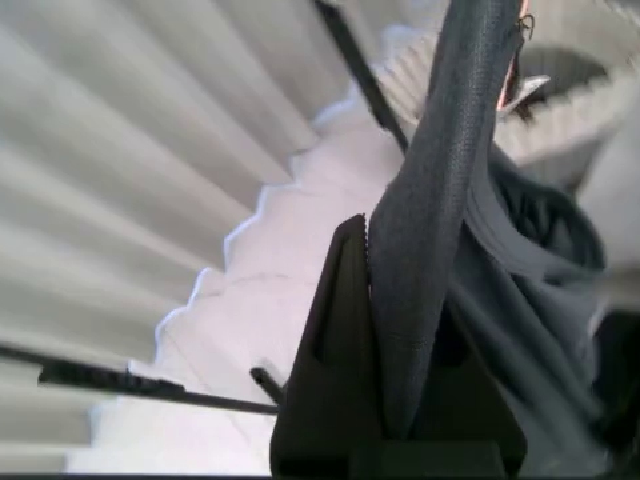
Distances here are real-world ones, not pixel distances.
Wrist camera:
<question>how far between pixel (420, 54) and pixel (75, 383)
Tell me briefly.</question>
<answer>Straight-line distance, pixel (420, 54) to pixel (75, 383): 0.95m.</answer>
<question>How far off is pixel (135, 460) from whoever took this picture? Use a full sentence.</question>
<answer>The distance between the lens and pixel (135, 460) is 1.44m.</answer>
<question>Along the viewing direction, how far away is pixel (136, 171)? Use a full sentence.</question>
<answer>The depth of pixel (136, 171) is 1.31m.</answer>
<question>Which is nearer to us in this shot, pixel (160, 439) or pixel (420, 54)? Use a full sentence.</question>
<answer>Weighing pixel (160, 439) against pixel (420, 54) for camera distance, the nearer is pixel (420, 54).</answer>
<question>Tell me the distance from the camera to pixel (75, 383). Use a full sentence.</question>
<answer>As far as I can tell, pixel (75, 383) is 0.68m from the camera.</answer>
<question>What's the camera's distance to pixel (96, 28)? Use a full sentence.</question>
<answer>The image puts pixel (96, 28) at a depth of 1.06m.</answer>
